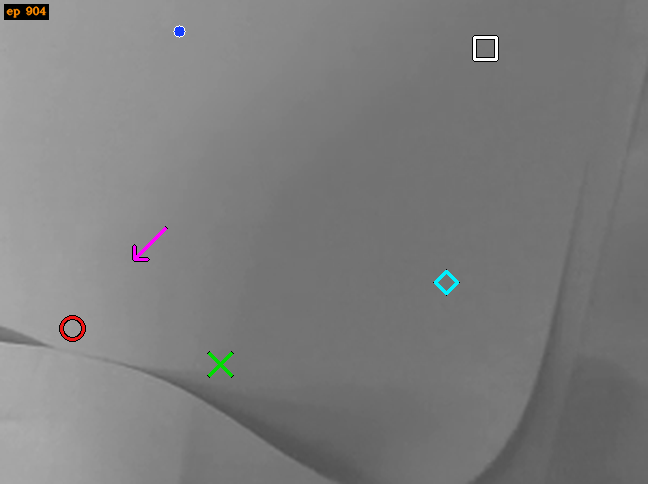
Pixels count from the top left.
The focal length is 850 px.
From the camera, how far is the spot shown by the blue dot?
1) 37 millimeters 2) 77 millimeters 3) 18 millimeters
2

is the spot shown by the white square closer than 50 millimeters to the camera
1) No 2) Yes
1

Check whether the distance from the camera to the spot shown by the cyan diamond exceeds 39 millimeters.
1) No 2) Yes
2

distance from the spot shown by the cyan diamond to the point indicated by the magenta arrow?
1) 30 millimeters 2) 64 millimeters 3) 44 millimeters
1

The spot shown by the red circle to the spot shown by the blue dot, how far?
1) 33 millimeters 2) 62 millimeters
1

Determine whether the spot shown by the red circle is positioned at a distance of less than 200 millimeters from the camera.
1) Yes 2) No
1

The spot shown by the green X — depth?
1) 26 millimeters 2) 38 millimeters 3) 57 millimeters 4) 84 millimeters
4

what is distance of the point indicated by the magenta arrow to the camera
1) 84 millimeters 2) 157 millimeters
1

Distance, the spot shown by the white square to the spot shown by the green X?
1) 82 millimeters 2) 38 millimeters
2

